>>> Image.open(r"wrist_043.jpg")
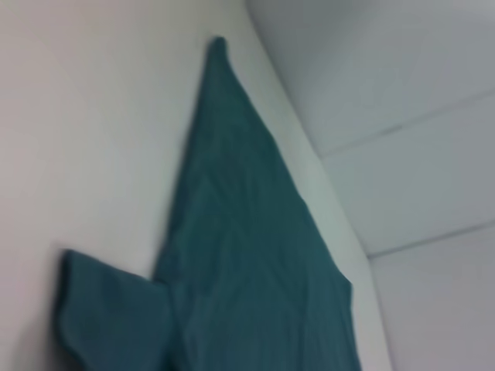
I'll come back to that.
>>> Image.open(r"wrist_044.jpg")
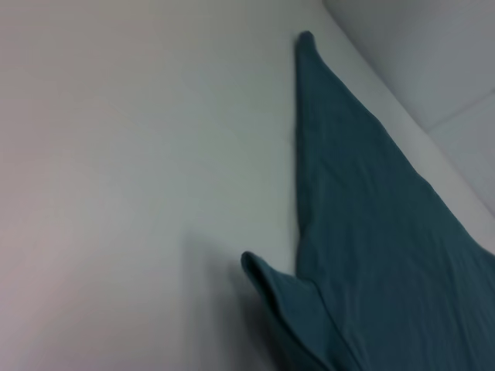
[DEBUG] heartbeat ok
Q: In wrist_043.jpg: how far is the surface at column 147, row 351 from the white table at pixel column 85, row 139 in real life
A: roughly 13.2 centimeters
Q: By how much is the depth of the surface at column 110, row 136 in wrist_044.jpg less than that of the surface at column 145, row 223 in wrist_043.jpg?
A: 9.5 centimeters
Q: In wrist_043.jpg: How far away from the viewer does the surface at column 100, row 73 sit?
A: roughly 33.6 centimeters
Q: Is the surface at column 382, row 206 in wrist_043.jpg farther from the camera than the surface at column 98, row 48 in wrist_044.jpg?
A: yes
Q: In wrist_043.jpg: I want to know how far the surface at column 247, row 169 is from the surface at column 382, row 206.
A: roughly 71.0 centimeters
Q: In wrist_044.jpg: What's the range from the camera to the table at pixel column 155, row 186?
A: roughly 23.2 centimeters
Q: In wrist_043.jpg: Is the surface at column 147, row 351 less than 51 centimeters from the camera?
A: yes
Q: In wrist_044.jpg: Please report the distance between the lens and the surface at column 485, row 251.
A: roughly 77.4 centimeters
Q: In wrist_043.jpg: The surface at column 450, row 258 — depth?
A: roughly 120.5 centimeters
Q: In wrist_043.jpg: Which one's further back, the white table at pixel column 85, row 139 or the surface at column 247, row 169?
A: the surface at column 247, row 169
